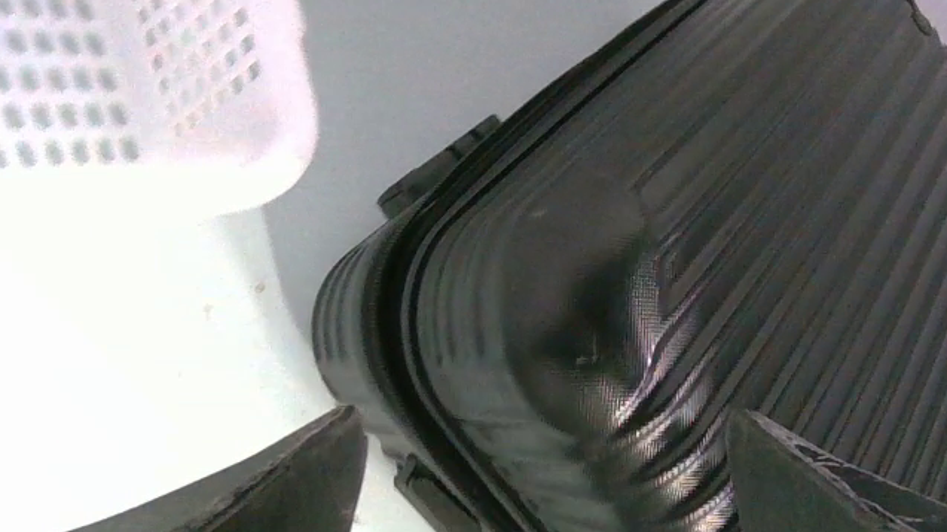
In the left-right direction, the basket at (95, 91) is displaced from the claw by 8.1 in to the left.
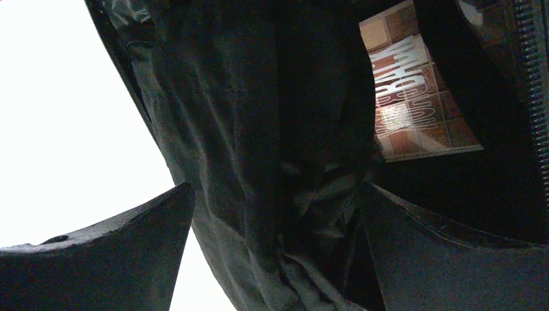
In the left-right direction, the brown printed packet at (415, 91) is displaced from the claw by 3.6 in to the right.
